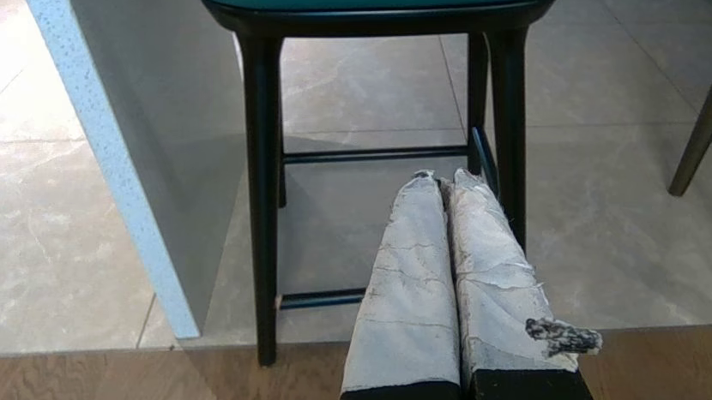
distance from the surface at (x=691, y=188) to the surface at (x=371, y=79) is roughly 87 cm
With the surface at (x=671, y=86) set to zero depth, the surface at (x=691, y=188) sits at -33 cm.
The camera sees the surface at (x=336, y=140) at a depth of 137 cm.
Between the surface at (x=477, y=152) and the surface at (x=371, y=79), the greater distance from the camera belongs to the surface at (x=371, y=79).
